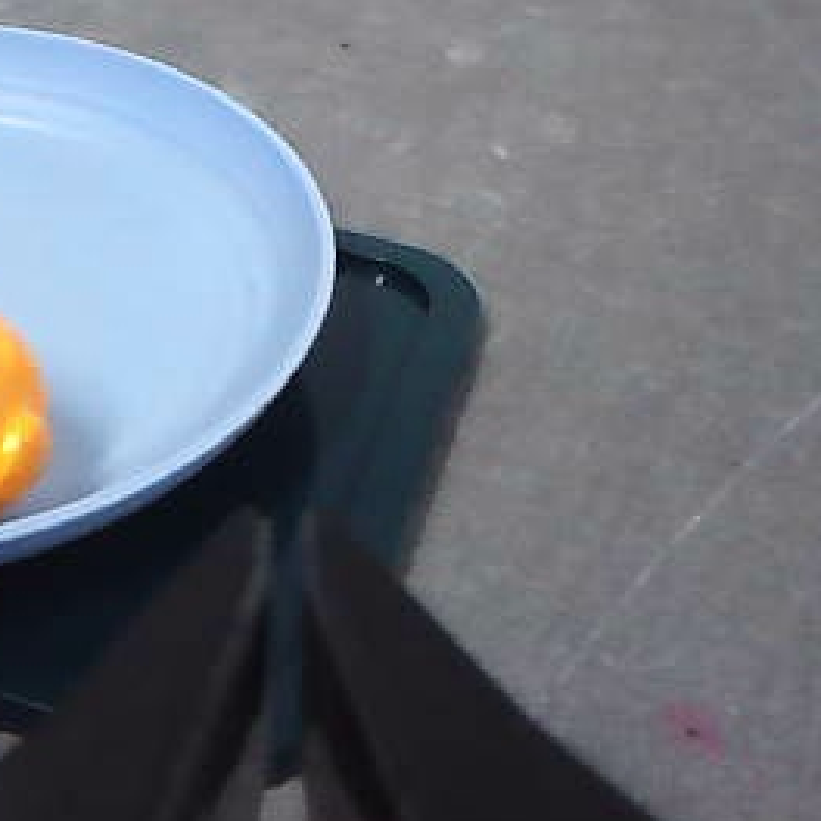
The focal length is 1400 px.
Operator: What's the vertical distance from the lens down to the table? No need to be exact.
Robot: About 210 mm
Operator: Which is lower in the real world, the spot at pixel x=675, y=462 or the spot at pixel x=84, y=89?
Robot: The spot at pixel x=675, y=462
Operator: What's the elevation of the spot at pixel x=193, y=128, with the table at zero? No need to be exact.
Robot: About 24 mm
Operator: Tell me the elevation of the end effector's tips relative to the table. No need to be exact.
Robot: About 118 mm
